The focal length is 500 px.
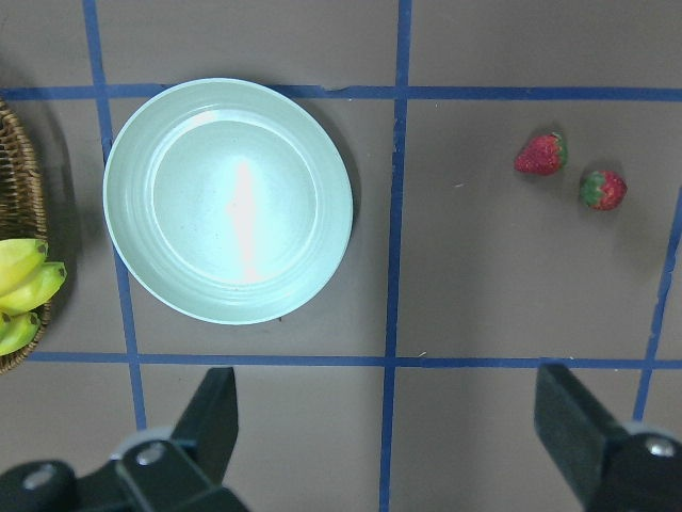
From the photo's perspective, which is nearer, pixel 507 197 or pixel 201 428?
pixel 201 428

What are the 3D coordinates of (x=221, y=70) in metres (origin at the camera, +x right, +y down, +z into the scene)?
(-0.100, -0.143, 0.388)

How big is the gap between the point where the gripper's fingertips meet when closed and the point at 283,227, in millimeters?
273

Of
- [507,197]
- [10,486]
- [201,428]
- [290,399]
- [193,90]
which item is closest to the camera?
[10,486]

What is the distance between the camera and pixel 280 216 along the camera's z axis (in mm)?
414

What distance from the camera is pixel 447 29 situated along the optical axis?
1.240 feet

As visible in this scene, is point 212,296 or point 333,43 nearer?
point 333,43

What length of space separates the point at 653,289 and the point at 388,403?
0.847 ft

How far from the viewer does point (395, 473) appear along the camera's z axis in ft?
1.628

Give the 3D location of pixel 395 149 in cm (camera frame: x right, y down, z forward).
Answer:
(3.8, -8.5, 40.4)

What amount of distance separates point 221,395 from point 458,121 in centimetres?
32.8

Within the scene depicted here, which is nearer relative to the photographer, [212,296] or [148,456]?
[148,456]

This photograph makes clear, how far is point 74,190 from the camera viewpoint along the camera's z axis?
417 millimetres

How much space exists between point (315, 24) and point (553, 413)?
337 millimetres

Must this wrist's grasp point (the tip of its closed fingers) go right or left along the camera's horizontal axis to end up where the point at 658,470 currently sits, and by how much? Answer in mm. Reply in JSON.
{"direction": "right", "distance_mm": 46}

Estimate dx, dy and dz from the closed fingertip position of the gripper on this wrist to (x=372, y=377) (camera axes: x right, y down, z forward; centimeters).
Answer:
(1.0, 7.5, 30.5)

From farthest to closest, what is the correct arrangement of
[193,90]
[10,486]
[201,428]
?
[193,90], [201,428], [10,486]

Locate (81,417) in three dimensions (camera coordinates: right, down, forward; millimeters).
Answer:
(-260, 158, 482)

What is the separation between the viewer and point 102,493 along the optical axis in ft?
0.313

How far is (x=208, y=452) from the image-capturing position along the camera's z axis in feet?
0.382

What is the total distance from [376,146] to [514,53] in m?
0.126

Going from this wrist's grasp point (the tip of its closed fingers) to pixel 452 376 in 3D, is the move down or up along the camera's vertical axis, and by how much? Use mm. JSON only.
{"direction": "down", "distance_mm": 74}

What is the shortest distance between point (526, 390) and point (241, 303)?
276mm

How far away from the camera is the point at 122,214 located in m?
0.403

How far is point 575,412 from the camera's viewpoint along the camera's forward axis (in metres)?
0.118

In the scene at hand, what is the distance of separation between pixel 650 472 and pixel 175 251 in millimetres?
390

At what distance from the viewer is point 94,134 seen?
0.403 metres
